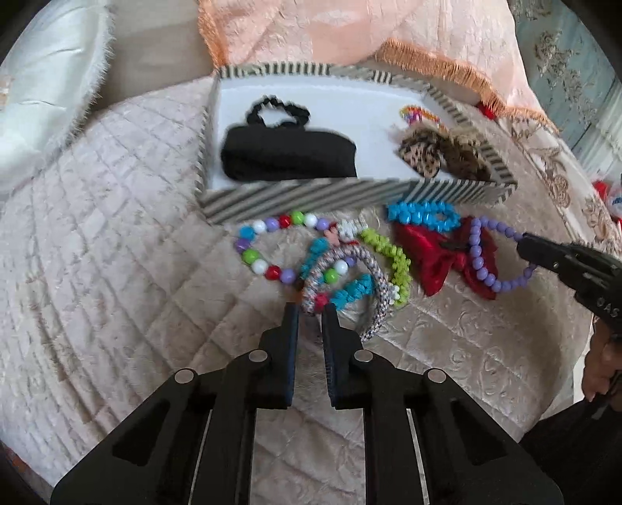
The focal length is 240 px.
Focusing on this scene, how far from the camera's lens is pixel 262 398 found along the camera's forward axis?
0.210 ft

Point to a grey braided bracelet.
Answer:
(350, 280)

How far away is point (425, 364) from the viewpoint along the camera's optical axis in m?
0.129

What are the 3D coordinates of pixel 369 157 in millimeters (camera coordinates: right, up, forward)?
(58, 93, 210)

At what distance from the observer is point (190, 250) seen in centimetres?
15.0

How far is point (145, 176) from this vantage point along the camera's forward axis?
17.9 centimetres

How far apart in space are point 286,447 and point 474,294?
17.4 centimetres

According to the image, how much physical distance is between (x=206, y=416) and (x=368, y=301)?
0.377ft

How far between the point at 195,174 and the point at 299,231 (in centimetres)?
10.7

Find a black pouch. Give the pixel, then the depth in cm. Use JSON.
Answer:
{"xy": [287, 154], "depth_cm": 16.1}

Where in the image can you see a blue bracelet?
[423, 216]

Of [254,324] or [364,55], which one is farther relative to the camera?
[364,55]

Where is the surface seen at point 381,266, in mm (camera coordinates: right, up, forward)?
(51, -8, 161)

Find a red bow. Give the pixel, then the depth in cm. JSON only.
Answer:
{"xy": [427, 256], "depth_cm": 15.1}

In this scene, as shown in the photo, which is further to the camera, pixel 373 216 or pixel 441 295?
pixel 373 216

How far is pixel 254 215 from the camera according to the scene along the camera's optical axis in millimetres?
160

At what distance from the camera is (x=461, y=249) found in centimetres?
15.8

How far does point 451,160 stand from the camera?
0.210m

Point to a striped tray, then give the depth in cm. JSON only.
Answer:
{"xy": [350, 196], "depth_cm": 16.2}

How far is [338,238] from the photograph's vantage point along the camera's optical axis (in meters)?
0.164

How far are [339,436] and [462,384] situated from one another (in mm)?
92

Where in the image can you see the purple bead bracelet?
[477,265]

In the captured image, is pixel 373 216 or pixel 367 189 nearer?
pixel 367 189
